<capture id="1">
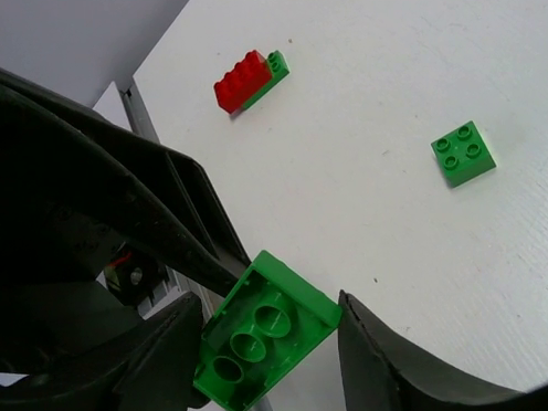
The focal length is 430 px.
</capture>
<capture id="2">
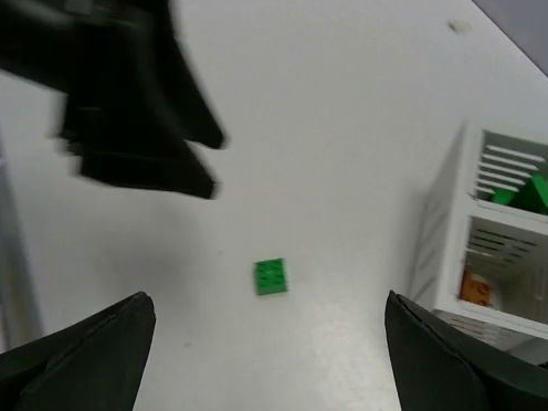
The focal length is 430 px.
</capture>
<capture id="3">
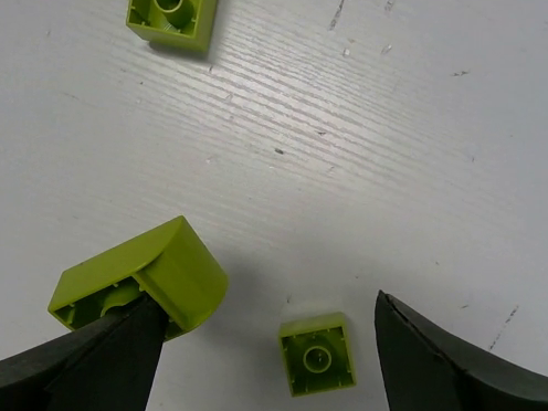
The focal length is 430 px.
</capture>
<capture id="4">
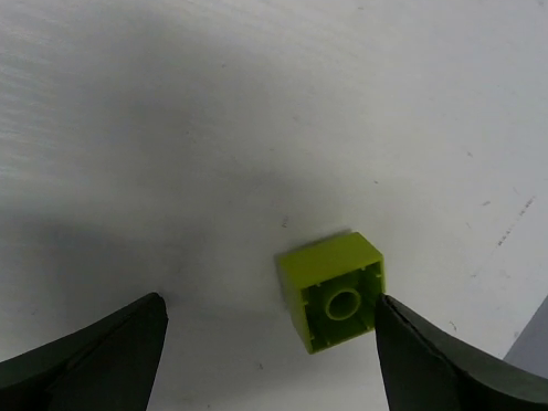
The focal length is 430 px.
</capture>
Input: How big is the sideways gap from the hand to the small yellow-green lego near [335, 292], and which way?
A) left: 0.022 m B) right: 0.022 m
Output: B
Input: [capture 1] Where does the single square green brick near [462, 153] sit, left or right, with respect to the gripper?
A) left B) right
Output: B
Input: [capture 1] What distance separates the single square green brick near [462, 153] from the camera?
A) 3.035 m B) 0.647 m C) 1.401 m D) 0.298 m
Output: D
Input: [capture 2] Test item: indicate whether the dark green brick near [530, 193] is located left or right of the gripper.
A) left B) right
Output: B
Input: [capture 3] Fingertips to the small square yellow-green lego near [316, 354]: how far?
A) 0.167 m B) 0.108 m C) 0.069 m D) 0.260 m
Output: C
